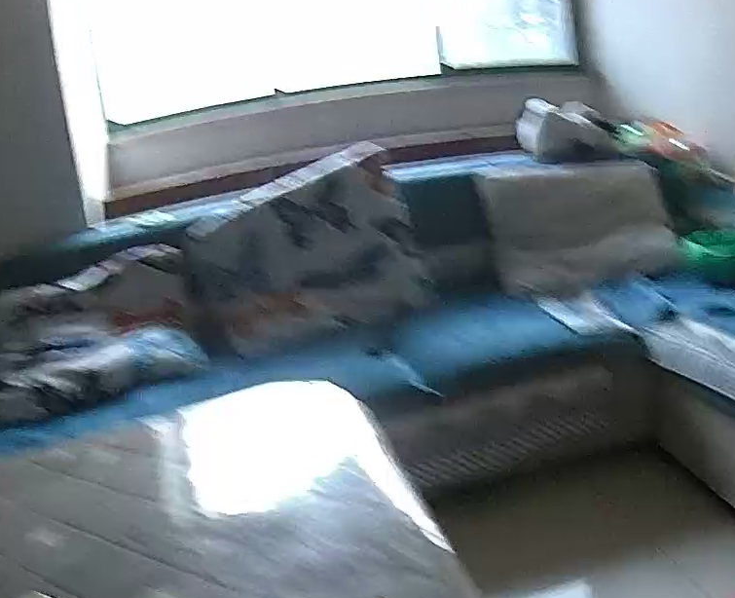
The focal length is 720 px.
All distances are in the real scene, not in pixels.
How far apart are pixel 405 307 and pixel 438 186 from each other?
42.8cm

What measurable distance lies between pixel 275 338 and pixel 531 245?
0.829m

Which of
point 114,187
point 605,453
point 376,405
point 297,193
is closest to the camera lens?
point 376,405

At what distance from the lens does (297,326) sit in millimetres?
1968

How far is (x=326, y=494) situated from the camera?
473mm

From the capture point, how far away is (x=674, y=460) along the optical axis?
5.648 ft

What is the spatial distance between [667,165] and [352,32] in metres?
1.394

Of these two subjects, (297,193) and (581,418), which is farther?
(297,193)

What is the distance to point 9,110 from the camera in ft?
6.636

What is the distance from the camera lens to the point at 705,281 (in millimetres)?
1887

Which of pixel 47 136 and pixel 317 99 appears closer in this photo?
pixel 47 136

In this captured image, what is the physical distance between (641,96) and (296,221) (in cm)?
162.4

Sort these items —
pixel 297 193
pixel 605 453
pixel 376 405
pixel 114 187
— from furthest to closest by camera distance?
pixel 114 187, pixel 297 193, pixel 605 453, pixel 376 405

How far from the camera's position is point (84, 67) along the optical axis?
2512 mm

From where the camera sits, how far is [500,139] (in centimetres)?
262.4

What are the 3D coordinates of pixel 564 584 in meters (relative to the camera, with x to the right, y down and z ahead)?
(0.398, 0.562, 1.329)

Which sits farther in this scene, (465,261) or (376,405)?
(465,261)

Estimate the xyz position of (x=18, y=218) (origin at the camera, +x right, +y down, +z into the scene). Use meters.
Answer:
(-1.091, -0.299, 2.093)

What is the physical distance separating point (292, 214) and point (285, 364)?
1.615ft

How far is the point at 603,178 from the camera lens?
7.247ft

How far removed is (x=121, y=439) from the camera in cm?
62.5

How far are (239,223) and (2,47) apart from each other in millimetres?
985

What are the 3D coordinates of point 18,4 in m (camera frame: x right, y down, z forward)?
(-1.070, -0.978, 1.949)
